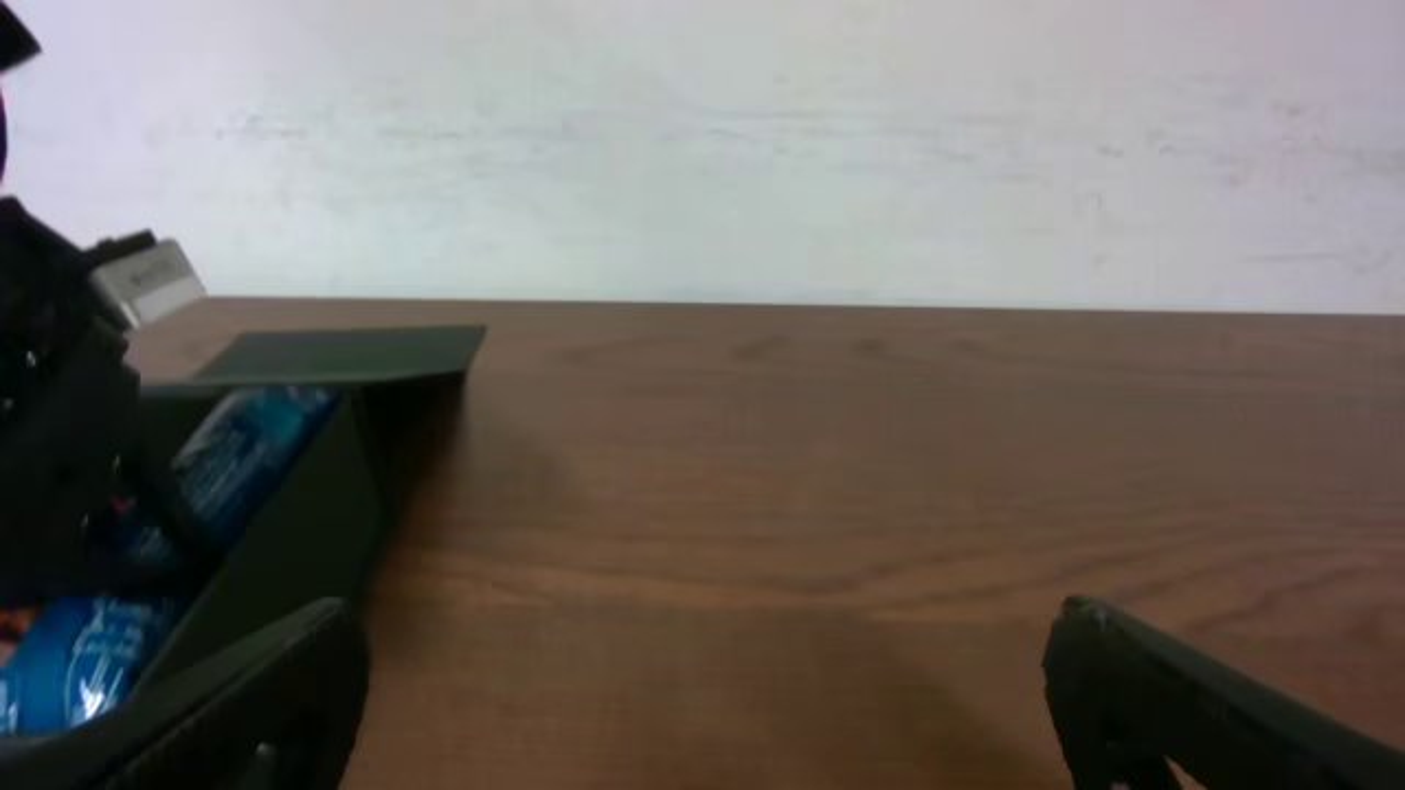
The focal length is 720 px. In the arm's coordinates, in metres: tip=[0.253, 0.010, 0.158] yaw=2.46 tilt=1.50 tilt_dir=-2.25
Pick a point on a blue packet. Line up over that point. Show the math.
Blue packet: pixel (95, 637)
Going straight down, the gripper lands: below the picture
Gap right in the picture ≈ -0.187 m
Gap up in the picture ≈ 0.086 m
Picture right, in the arm's axes = (cos(yaw), sin(yaw)) = (cos(2.46), sin(2.46)) = (-0.777, 0.630)
Picture up, in the arm's axes = (-sin(yaw), cos(yaw)) = (-0.630, -0.777)
Move = gap right × picture right + gap up × picture up = -0.187 × (-0.777, 0.630) + 0.086 × (-0.630, -0.777) = (0.091, -0.185) m
Goal = tip + move = (0.253, 0.010) + (0.091, -0.185) = (0.344, -0.175) m
Length of the move = √(0.091² + (-0.185)²) = 0.206 m
Lined up already (within 0.02 m)? 0.206 ≥ 0.02, so no
